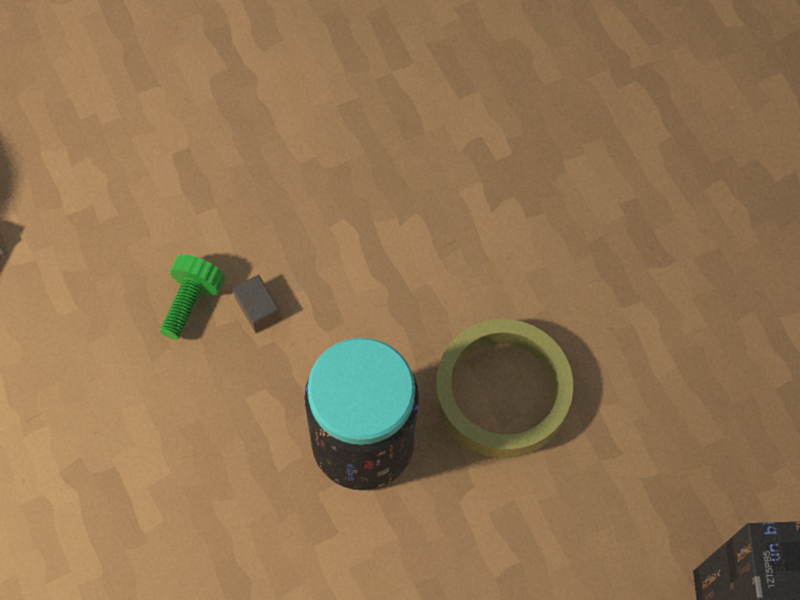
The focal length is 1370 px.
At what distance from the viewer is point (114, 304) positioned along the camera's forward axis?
1010 millimetres

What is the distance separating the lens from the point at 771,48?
1.101 m

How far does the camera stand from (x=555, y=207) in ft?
3.429

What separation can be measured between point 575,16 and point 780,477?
0.403m

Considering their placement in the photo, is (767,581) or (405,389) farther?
(405,389)

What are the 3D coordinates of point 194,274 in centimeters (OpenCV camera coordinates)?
(-14.7, -1.8, 97.9)

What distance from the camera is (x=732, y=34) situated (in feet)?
3.627

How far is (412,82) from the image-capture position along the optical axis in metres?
1.084

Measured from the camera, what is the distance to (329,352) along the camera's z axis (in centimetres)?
86.5

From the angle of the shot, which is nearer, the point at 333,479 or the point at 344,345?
the point at 344,345

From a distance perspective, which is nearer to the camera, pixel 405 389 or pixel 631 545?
pixel 405 389

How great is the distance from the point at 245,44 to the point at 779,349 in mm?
477

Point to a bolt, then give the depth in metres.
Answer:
(191, 287), 0.988 metres

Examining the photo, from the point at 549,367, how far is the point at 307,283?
0.189 m

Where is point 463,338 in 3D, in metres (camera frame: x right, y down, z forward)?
(0.045, 0.028, 0.979)

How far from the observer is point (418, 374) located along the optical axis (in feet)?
3.259

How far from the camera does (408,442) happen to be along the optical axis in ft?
2.963

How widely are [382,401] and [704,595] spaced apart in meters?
0.259
